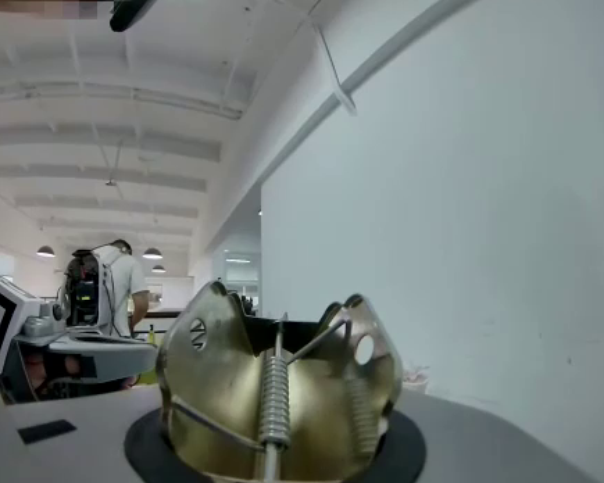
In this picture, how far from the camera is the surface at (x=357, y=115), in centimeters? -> 89.5 cm
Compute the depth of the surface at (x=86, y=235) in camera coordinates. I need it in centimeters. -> 385.8 cm
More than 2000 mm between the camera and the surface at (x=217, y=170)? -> yes
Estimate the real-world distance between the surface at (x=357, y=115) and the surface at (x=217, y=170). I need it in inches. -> 117.9 in
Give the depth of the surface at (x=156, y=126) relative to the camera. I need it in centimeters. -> 246.8 cm
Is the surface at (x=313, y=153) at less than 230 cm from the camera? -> yes
